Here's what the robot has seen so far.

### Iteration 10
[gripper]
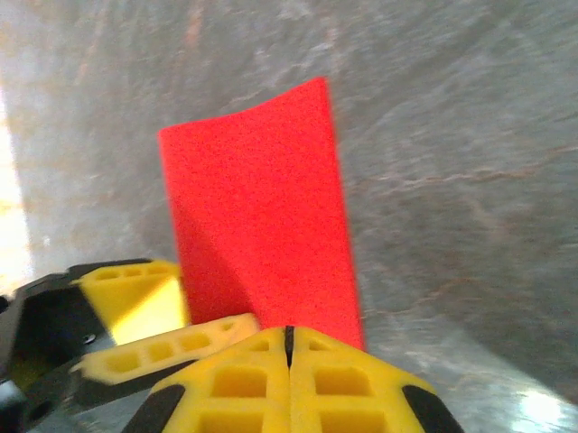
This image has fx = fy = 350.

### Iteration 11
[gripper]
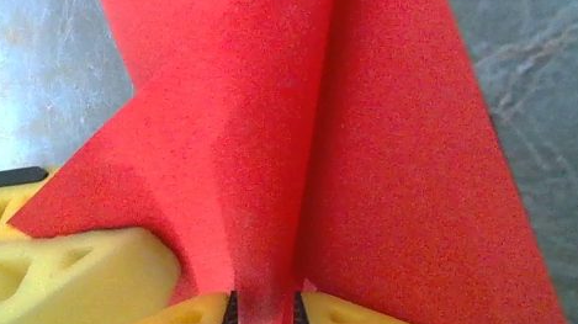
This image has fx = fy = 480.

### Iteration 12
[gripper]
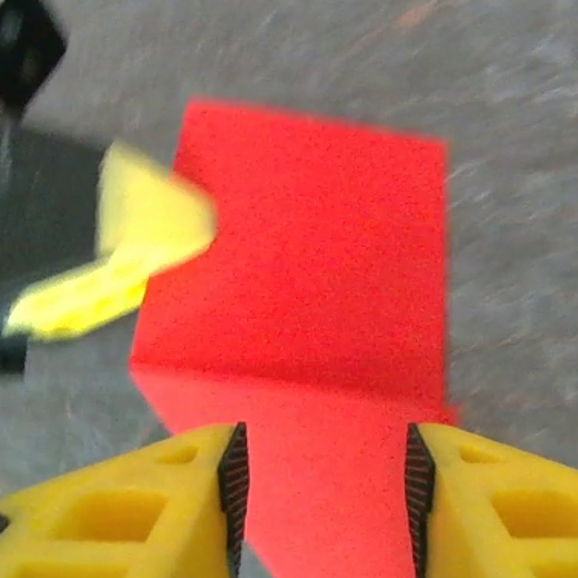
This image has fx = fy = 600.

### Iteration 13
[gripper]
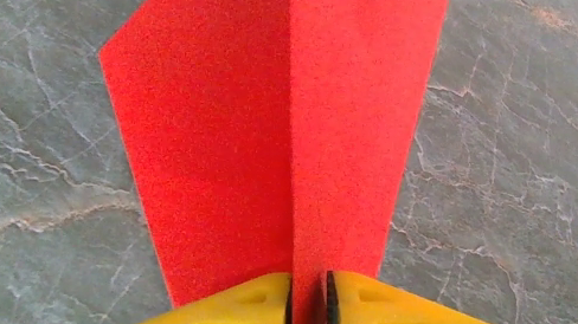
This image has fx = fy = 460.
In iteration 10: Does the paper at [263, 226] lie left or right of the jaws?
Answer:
left
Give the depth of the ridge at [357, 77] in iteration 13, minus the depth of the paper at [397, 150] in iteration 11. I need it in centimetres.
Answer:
6.4 centimeters
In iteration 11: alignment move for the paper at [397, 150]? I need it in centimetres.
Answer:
right 1.8 centimeters, then up 4.1 centimeters
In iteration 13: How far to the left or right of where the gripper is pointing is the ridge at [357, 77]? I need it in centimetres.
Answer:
right 1.2 centimeters
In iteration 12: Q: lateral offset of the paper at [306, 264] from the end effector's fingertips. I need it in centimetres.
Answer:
left 0.7 centimeters
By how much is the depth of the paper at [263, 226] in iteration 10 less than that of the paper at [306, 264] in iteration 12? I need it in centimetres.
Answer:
4.8 centimeters
